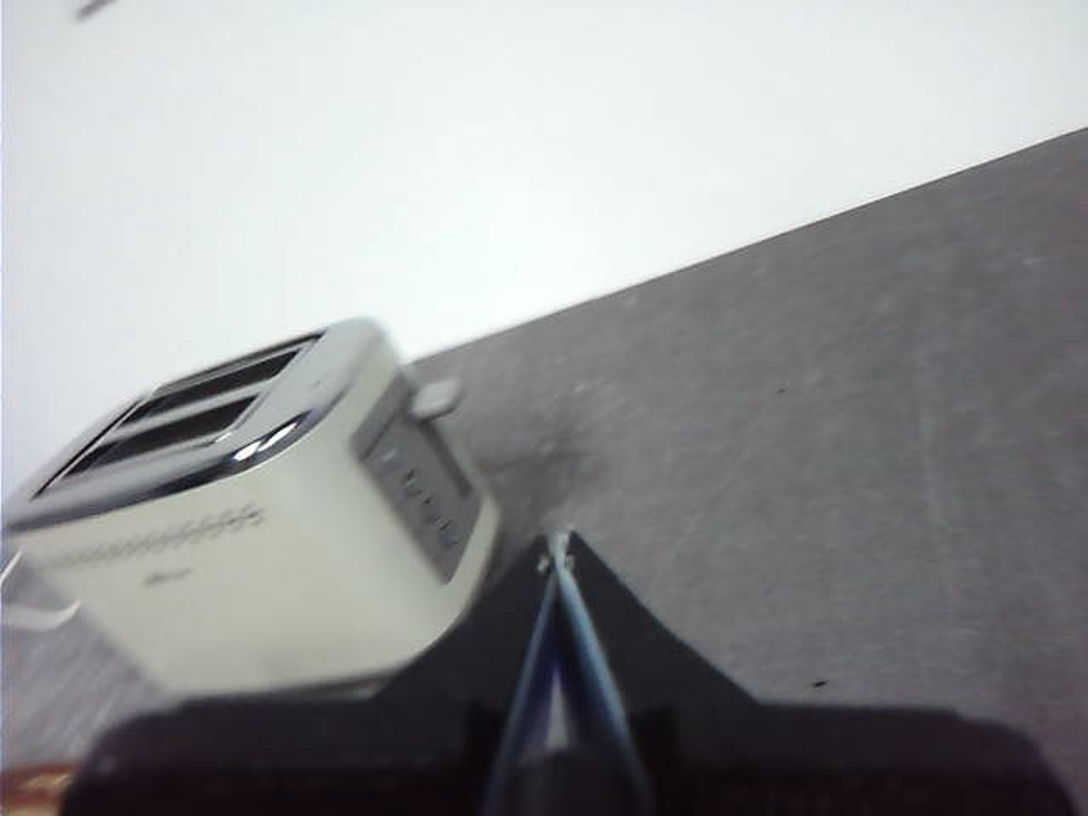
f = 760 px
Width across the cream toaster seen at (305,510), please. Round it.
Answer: About 24 centimeters
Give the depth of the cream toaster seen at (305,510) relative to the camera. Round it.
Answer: About 38 centimeters
